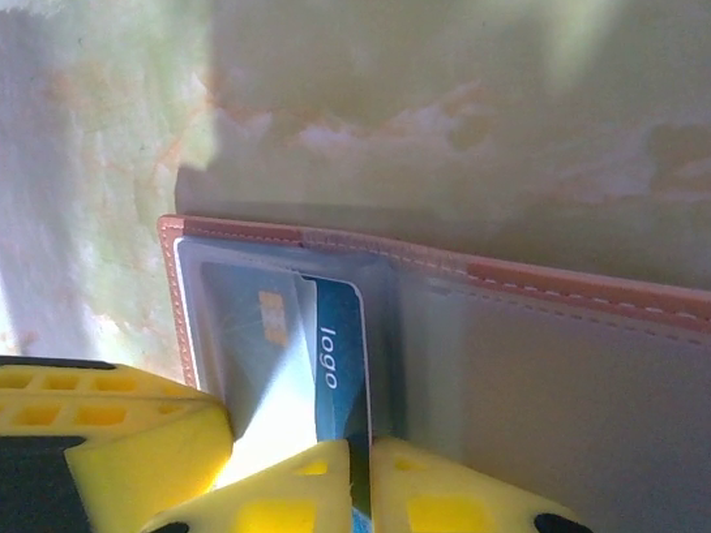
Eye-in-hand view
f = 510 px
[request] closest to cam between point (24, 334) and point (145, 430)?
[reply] Point (145, 430)
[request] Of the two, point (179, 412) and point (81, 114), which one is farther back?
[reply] Point (81, 114)
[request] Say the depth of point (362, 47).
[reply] 8.7 centimetres
